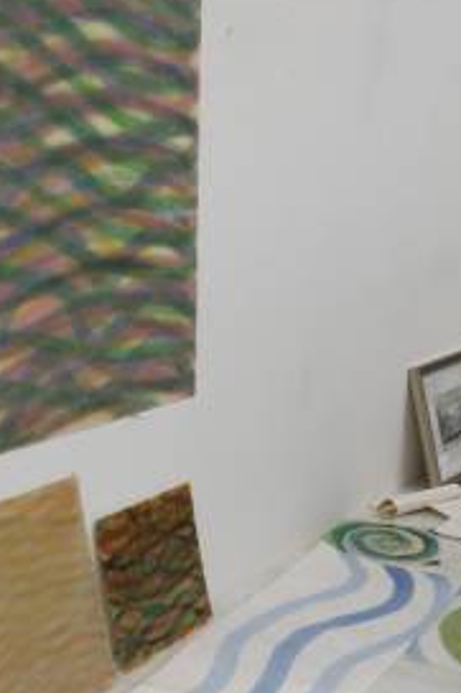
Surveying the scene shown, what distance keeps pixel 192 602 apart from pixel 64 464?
357mm

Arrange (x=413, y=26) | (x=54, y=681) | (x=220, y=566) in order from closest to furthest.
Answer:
1. (x=54, y=681)
2. (x=220, y=566)
3. (x=413, y=26)

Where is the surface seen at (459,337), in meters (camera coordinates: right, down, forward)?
(0.55, -0.02, 2.47)

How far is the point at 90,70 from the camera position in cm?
133

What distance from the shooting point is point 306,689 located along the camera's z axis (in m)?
1.44

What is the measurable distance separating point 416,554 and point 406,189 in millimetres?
720

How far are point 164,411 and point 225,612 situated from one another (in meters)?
0.38

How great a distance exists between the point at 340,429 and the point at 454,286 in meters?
0.58

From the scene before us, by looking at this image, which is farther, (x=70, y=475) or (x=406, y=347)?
(x=406, y=347)

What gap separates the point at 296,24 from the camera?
1.69 metres

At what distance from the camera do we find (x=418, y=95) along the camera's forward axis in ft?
6.83

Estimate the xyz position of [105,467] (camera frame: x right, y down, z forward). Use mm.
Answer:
(-171, 168, 1444)

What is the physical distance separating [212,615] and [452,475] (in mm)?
837

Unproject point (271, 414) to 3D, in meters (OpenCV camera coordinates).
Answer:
(0.07, 0.12, 1.78)

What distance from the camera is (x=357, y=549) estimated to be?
1.92 m

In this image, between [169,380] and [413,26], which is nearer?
[169,380]

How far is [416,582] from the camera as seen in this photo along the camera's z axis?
5.89 feet

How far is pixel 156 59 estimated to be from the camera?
1423 mm

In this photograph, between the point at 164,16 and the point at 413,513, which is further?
the point at 413,513

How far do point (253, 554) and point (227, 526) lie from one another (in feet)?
0.36

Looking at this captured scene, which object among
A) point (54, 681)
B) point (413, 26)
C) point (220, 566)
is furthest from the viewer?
point (413, 26)

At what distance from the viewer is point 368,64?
1.89 metres

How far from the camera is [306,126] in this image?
5.72 ft
